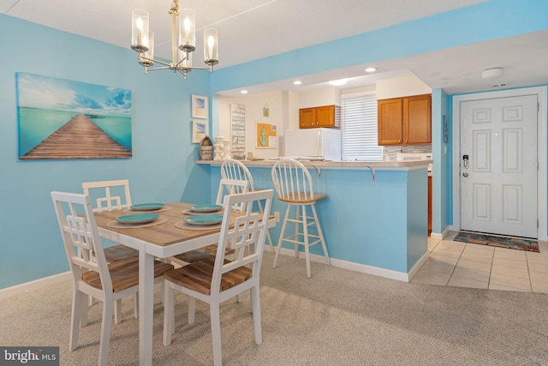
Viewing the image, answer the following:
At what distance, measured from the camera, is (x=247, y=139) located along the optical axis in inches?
200

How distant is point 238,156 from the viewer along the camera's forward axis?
4.48 m

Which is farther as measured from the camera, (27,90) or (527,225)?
(527,225)

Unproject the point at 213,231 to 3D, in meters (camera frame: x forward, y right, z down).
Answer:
(1.73, -0.32, 0.26)

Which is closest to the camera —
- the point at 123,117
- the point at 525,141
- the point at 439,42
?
the point at 439,42

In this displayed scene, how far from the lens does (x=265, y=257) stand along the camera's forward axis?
11.6 feet

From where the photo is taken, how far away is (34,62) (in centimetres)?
277

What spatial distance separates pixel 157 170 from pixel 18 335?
205 centimetres

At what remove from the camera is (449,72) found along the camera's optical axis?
3.41 meters

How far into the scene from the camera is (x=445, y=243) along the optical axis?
414 cm

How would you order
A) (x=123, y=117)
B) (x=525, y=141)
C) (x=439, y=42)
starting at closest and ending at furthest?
(x=439, y=42), (x=123, y=117), (x=525, y=141)

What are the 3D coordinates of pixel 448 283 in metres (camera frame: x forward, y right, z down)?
(2.82, 1.51, 0.87)

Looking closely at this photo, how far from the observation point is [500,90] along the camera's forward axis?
14.2 feet

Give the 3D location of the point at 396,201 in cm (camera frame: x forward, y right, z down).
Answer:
(287, 107, 16)

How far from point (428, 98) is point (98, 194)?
4450 millimetres

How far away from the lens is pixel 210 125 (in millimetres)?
4324

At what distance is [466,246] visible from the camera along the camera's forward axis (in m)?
3.99

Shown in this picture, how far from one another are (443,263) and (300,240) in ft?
4.85

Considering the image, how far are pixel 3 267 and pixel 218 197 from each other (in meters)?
1.82

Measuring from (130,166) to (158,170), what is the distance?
35cm

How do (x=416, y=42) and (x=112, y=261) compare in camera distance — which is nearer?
(x=112, y=261)

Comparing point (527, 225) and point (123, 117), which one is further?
point (527, 225)

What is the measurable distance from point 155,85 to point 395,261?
3.09 m
